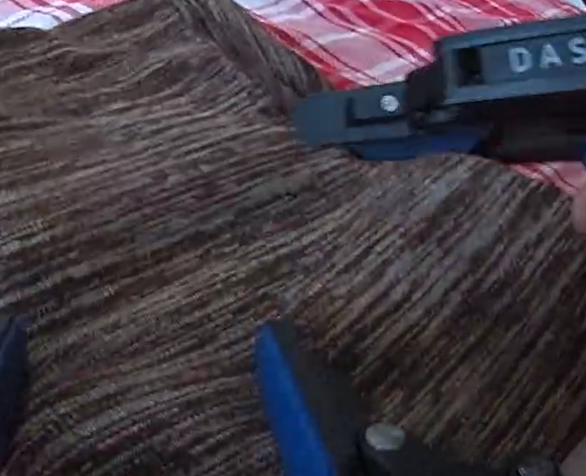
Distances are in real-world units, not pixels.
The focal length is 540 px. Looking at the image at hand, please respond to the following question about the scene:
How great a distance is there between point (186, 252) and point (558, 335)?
0.123 m

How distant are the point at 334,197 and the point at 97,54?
112 mm

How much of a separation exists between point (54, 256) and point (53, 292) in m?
0.010

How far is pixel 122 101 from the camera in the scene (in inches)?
7.32

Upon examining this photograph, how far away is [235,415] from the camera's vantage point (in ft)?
0.373

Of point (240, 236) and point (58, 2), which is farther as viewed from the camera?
point (58, 2)

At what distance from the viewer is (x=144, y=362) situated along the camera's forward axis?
117 millimetres

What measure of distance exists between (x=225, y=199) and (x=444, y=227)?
0.073m

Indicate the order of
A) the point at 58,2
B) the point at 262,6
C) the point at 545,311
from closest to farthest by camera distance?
the point at 545,311 < the point at 58,2 < the point at 262,6

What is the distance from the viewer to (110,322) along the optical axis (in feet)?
0.396

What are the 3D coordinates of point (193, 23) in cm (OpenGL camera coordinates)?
(-4.1, 9.7, -22.5)

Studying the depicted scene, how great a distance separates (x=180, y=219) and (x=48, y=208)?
0.038 metres

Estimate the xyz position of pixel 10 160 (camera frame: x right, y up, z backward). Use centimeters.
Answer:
(-8.1, 2.2, -13.9)

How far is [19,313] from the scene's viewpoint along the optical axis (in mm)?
111

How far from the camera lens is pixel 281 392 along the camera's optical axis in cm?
10.1

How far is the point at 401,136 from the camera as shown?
0.172m

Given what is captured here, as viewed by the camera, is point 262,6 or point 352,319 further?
point 262,6

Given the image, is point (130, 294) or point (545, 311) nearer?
point (130, 294)

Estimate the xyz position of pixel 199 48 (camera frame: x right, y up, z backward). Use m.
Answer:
(-0.038, 0.081, -0.218)

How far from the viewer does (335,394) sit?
0.096 metres

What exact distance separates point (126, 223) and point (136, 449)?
2.55 inches

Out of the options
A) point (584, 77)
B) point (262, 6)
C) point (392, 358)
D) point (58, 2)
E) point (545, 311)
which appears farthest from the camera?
point (262, 6)

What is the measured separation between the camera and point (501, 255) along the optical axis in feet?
0.561
